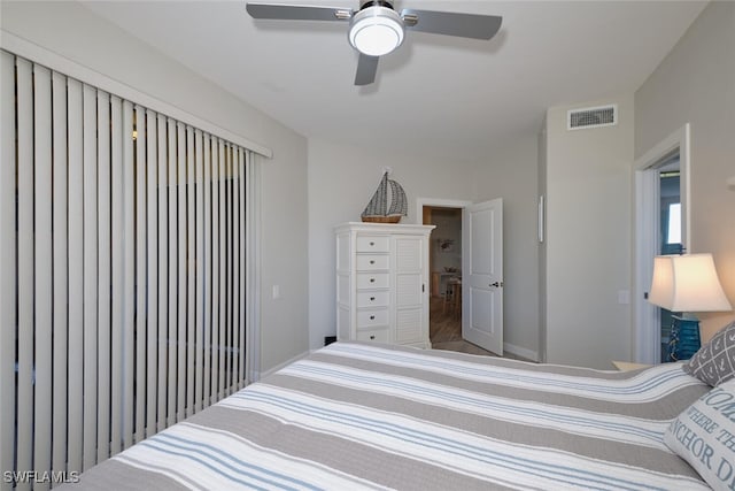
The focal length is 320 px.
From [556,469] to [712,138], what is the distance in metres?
1.91

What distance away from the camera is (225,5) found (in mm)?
1674

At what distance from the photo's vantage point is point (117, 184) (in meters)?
1.84

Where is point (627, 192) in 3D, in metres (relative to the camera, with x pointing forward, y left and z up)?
(2.66, -2.16, 0.44)

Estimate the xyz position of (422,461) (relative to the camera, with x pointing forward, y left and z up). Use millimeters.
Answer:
(845, -144, -571)

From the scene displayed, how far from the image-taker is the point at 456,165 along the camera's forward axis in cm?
453

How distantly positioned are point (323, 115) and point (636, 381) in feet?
9.66

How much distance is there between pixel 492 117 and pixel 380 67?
1.39 meters

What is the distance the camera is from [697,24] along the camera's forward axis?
1.77 m

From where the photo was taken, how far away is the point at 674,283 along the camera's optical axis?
1.51 metres

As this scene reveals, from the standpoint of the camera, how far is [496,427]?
3.30 ft

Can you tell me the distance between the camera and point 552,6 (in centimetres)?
167

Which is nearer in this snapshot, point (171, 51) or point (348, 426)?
point (348, 426)

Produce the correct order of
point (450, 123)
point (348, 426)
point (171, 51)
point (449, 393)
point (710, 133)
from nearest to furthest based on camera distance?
point (348, 426), point (449, 393), point (710, 133), point (171, 51), point (450, 123)

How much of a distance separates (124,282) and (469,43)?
2.51m

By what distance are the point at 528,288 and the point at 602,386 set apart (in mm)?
2561

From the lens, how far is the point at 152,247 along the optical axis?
2021 mm

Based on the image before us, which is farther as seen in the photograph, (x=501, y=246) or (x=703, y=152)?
(x=501, y=246)

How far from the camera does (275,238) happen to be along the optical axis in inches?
127

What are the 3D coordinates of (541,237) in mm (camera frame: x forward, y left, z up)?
(3162, -1721, 80)

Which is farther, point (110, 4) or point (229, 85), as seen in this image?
point (229, 85)

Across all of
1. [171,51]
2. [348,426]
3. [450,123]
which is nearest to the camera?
[348,426]

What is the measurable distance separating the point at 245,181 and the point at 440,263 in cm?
706
